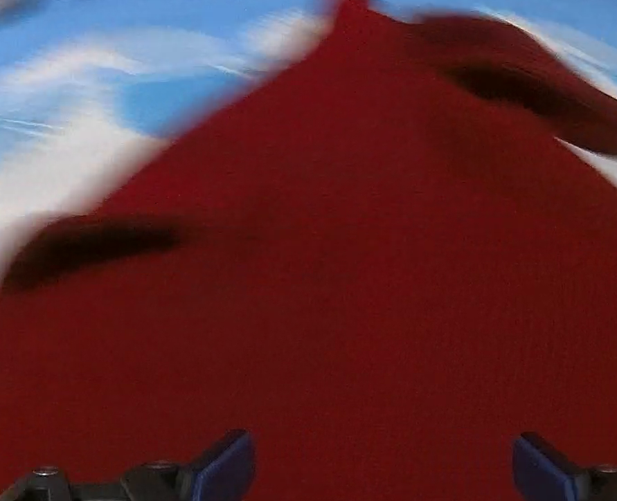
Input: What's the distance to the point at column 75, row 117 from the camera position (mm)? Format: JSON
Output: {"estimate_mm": 463}
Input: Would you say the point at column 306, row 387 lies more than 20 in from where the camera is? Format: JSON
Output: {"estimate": false}
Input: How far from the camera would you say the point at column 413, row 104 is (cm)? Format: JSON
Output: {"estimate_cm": 39.1}
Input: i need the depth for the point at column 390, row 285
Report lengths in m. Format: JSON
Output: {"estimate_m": 0.269}
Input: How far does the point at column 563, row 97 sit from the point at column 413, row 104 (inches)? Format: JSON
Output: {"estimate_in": 5.9}
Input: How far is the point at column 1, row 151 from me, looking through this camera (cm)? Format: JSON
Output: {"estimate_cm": 43.3}
